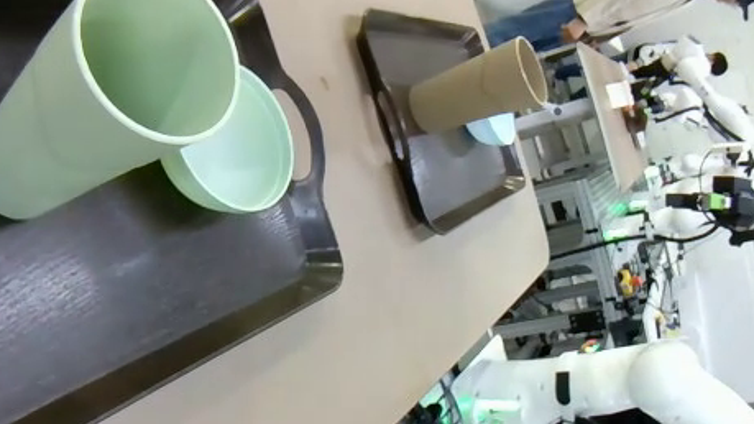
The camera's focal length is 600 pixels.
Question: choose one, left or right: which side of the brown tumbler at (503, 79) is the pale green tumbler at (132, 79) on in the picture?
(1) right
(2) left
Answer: (2)

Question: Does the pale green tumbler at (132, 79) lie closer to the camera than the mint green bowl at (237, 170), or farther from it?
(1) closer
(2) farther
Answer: (1)

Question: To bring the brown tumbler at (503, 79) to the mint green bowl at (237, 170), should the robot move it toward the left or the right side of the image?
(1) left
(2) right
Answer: (1)

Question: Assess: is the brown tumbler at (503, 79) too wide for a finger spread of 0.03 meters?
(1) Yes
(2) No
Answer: (1)

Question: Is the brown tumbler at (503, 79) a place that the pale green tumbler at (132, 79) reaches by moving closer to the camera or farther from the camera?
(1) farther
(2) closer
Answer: (1)

